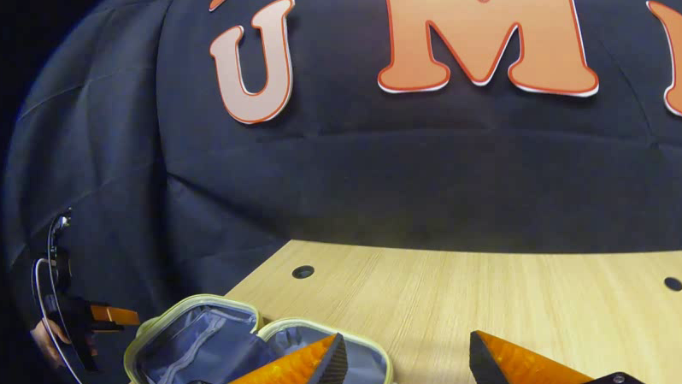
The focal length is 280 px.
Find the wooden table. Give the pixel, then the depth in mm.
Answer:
(536, 296), 363 mm

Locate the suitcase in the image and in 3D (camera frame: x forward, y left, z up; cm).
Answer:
(194, 302), at (43.4, 29.1, -21.8)

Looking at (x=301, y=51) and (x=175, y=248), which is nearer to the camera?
(x=301, y=51)

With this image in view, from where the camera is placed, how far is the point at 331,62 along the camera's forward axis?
17.54 inches

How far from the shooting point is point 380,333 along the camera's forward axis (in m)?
0.383

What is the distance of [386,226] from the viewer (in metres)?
0.575

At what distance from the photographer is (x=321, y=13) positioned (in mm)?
411

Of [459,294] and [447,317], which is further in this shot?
[459,294]

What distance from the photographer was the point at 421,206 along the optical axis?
1.687 feet

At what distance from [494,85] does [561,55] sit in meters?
0.128

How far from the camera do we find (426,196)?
498 millimetres

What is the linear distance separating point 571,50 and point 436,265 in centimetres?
52.5

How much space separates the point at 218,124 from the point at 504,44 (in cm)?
62.7

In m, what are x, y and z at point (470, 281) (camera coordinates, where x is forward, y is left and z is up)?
(0.451, -0.237, -0.191)

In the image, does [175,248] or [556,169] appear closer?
[556,169]

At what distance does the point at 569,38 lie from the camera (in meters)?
0.242

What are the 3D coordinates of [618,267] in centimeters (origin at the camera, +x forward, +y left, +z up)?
(33.8, -57.1, -16.8)

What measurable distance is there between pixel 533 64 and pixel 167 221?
98.9 centimetres

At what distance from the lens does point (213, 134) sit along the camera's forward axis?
25.40 inches
